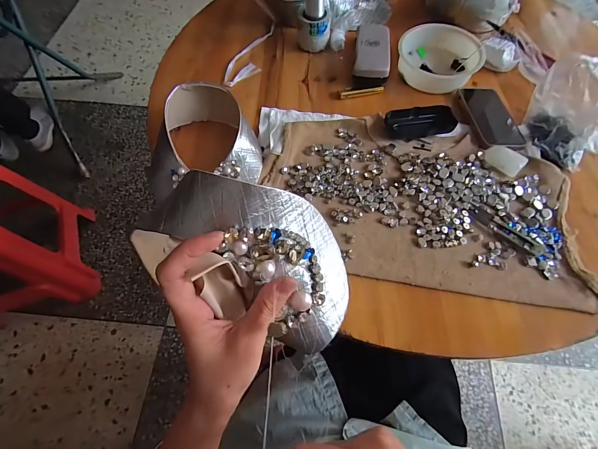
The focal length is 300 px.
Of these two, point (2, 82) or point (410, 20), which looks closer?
point (410, 20)

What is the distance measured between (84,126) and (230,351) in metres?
1.63

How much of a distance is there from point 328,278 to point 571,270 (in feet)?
1.13

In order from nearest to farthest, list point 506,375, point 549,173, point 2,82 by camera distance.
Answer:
point 549,173 → point 506,375 → point 2,82

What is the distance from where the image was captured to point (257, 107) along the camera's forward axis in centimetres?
53.6

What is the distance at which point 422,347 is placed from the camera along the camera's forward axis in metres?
0.35

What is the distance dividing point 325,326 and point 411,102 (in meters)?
0.46

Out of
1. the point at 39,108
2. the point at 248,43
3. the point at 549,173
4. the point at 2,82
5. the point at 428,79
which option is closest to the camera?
the point at 549,173

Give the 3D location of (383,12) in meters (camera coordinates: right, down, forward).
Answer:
(0.184, -0.462, 0.658)

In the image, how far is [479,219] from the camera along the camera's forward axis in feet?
1.38

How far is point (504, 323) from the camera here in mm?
365

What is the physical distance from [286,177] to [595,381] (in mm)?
1208

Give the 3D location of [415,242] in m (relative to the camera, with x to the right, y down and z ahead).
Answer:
(0.157, 0.025, 0.407)

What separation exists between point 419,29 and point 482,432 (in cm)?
109.3

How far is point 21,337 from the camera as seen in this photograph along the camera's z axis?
1.03 metres

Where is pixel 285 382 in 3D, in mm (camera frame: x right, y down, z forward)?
(-20, 231, 443)

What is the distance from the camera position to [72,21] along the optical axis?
1.82 metres

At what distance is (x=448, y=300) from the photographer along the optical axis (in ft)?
1.23

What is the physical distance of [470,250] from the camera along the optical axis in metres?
0.40

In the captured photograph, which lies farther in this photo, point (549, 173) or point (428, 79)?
point (428, 79)

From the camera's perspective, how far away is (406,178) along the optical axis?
0.45 m

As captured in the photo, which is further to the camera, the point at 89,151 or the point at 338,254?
the point at 89,151

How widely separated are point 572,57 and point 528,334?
0.38 m
